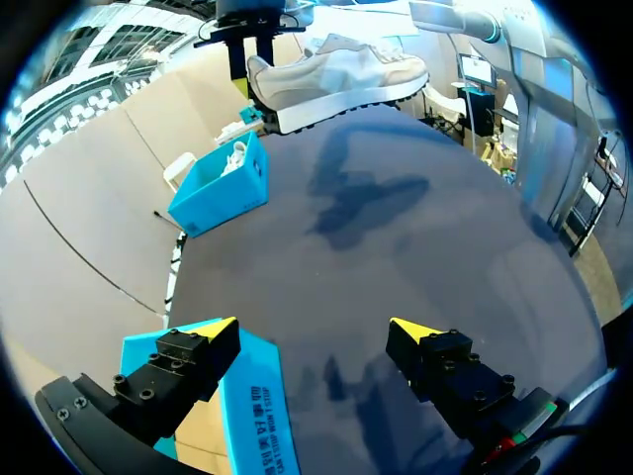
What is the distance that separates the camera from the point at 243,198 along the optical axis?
1.875ft

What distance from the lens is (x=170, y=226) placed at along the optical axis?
6.399ft

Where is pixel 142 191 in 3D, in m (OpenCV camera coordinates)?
(-1.781, -0.533, 1.585)

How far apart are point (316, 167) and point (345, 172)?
0.361 ft

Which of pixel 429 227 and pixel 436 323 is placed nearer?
pixel 436 323

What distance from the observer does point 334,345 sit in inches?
11.70

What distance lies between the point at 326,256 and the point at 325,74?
316mm

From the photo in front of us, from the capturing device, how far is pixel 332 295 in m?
0.354

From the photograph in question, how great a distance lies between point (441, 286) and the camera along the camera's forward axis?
0.293m

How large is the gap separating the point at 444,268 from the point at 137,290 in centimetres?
190.3

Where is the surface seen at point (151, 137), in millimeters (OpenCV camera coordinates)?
(-1924, -1251, 1676)

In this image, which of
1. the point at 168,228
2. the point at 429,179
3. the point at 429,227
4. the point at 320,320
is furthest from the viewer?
the point at 168,228

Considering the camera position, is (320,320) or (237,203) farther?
(237,203)

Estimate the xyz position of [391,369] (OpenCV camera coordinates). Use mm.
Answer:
(110, 181, 246)

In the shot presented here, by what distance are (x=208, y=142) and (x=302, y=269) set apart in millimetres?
2724

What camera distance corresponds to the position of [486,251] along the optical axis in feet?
0.957

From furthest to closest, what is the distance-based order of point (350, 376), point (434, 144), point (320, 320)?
point (434, 144), point (320, 320), point (350, 376)

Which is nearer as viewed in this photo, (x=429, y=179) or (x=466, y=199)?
(x=466, y=199)

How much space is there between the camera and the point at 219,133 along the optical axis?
7.460 feet

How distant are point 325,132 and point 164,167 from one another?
2271mm

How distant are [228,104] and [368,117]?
6.860 feet

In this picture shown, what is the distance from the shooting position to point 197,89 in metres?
1.771

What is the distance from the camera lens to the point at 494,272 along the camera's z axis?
0.866ft
